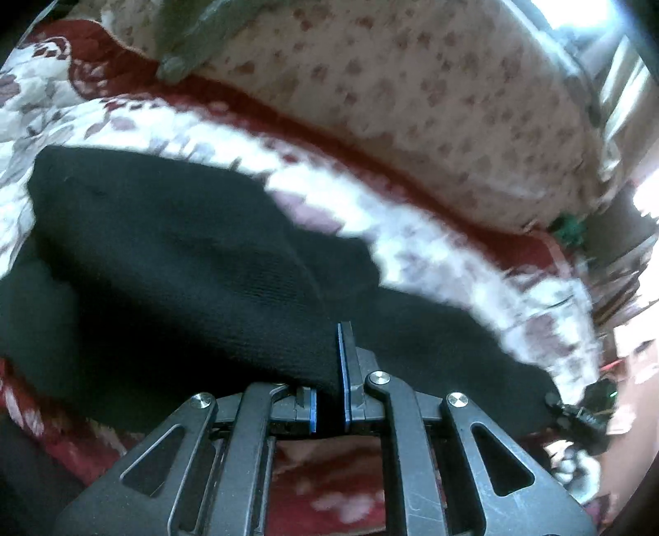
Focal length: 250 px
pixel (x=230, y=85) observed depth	30.3 centimeters
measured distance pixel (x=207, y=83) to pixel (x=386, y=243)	36.4 centimeters
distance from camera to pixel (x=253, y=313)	9.0 centimeters
